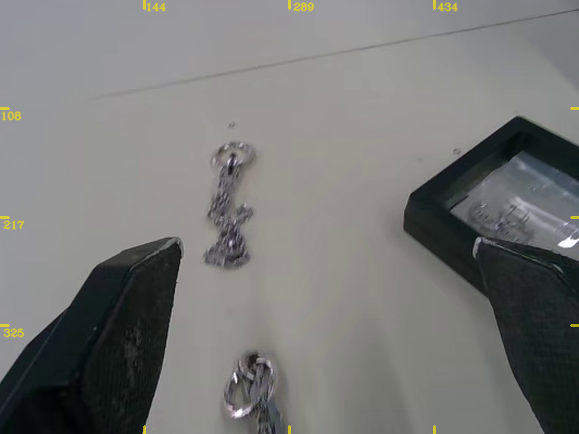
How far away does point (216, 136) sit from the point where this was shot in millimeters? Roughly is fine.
217

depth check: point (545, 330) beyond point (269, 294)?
No.

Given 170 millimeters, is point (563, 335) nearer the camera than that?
Yes.

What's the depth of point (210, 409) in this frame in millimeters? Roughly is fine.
131

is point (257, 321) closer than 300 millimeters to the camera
Yes.

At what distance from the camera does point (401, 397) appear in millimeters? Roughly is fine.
130

